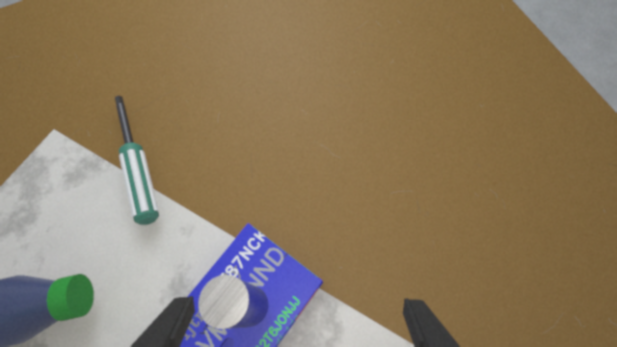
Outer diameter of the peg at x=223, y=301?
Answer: Around 3 centimeters.
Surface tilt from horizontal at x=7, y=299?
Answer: Around 23 deg.
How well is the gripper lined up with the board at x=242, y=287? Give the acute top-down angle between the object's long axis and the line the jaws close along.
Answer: Around 53 deg.
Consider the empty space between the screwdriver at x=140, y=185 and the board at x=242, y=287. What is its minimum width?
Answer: Around 6 centimeters.
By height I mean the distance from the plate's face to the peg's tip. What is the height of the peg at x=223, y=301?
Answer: Around 6 centimeters.
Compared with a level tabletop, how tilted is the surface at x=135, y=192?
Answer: Around 6 deg.
